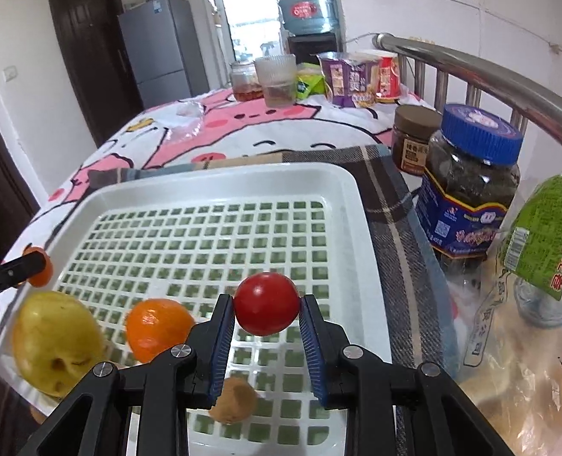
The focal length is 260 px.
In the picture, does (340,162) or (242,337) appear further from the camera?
(340,162)

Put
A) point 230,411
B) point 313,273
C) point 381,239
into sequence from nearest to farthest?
point 230,411 → point 313,273 → point 381,239

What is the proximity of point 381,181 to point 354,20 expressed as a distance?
95.2 cm

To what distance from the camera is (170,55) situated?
1723 mm

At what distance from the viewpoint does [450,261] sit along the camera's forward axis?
6.69 inches

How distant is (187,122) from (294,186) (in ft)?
1.253

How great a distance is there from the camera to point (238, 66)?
1.773 ft

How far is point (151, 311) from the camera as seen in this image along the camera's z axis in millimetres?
127

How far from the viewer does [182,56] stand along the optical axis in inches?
69.64

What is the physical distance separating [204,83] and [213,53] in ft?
1.297

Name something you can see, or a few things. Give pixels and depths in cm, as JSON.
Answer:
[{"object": "red tomato", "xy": [267, 302], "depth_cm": 10.9}]

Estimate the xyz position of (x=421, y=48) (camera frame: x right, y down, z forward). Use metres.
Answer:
(0.368, -0.458, 0.485)

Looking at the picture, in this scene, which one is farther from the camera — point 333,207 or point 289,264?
point 333,207

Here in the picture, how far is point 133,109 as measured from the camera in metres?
1.954

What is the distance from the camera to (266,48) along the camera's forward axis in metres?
2.430

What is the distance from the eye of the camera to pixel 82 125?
137.7cm

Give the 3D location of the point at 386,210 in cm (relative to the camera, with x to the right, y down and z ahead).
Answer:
(10.2, -1.7, 23.8)

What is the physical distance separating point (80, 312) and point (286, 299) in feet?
0.423
